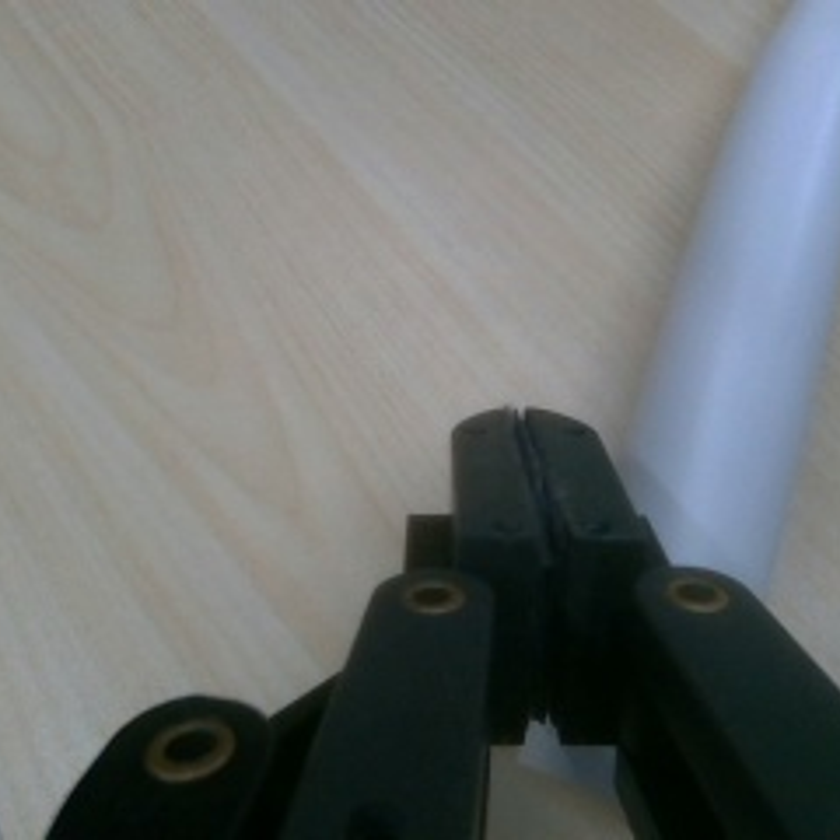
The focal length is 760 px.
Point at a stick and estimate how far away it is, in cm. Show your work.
Position in the image: (757, 351)
Endpoints: (679, 264), (835, 302)
Size in pixels = √((835 − 679)² + (302 − 264)²) = 161 px
True size ≈ 2.7 cm
Distance from the camera = focal length × true size / size in pixels = 760 × 2.7 / 161 = 12.7 cm
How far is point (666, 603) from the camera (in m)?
0.07
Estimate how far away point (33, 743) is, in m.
0.12
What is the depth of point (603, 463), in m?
0.09
